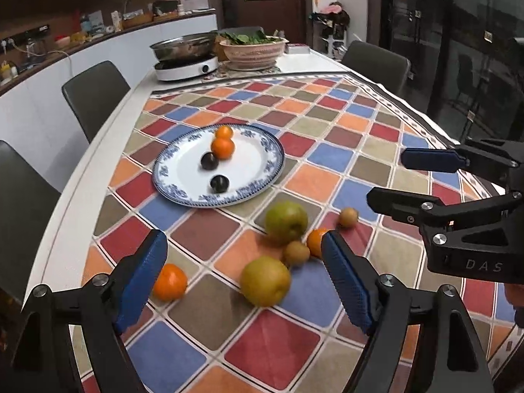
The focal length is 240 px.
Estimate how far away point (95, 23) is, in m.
1.574
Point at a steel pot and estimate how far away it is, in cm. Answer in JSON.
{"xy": [190, 47], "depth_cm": 70.4}
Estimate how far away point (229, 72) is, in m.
0.811
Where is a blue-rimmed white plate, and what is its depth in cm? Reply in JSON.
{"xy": [256, 161], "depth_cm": 38.3}
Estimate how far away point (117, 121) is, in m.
0.587
